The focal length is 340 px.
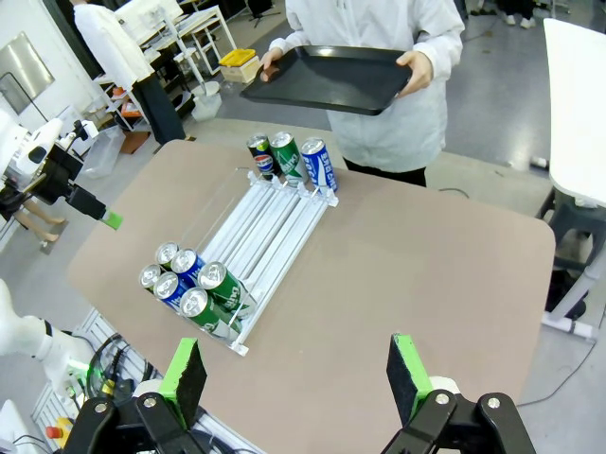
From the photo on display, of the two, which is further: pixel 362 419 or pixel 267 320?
pixel 267 320

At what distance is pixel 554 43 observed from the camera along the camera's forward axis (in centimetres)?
93.2

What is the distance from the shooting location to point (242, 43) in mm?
3897

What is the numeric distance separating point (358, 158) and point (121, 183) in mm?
2517

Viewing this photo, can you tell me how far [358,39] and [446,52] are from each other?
0.652 ft

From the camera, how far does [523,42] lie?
8.168 ft

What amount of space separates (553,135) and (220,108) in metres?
2.885

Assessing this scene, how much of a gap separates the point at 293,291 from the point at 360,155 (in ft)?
1.699

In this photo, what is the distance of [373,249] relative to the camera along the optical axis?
0.653 m

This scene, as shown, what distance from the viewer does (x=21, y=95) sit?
283.8 cm

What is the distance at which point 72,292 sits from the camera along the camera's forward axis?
7.203ft

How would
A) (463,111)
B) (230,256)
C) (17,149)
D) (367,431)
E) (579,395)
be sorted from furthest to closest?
(463,111), (579,395), (230,256), (367,431), (17,149)

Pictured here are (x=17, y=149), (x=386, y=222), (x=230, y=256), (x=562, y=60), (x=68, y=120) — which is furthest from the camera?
(x=68, y=120)

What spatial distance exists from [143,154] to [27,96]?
6.387 ft

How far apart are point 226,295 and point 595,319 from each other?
165.0cm

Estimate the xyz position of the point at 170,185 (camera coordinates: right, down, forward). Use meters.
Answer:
(-0.397, -0.150, 0.969)

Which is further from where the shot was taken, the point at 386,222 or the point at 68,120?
the point at 68,120

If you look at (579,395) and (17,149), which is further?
(579,395)

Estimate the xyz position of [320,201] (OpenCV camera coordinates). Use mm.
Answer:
(36, -75, 746)

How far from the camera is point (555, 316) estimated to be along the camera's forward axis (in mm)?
1218

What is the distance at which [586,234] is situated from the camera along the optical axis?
53.38 inches

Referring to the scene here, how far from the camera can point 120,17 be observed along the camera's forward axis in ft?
7.120

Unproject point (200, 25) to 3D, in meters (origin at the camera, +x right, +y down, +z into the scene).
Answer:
(-1.068, -2.175, 2.972)
